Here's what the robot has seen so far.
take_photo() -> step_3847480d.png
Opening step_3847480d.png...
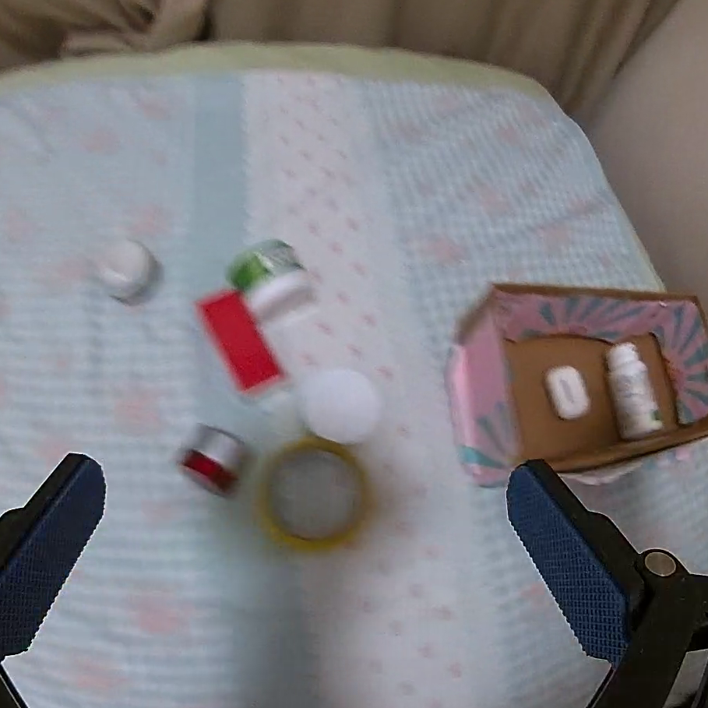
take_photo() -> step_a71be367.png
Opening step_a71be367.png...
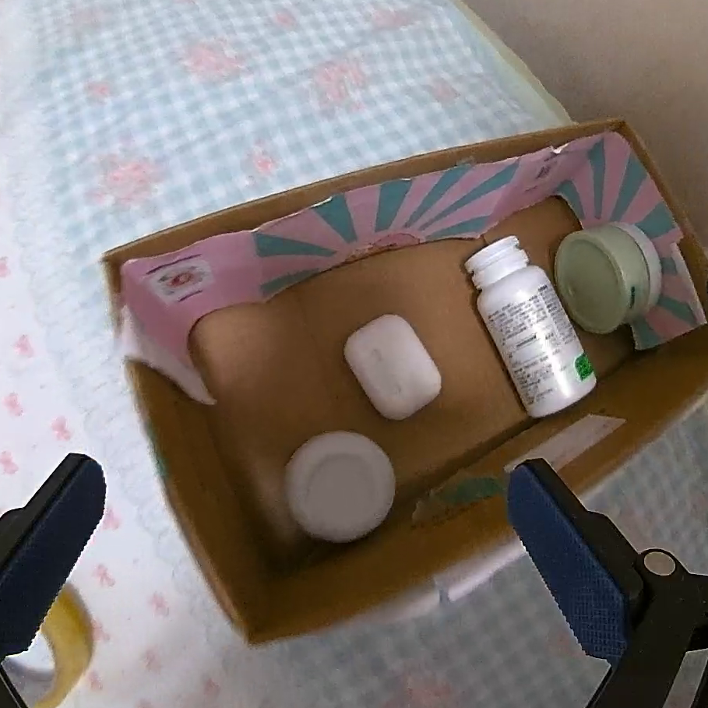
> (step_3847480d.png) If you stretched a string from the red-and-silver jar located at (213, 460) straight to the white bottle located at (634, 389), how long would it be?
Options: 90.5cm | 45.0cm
45.0cm
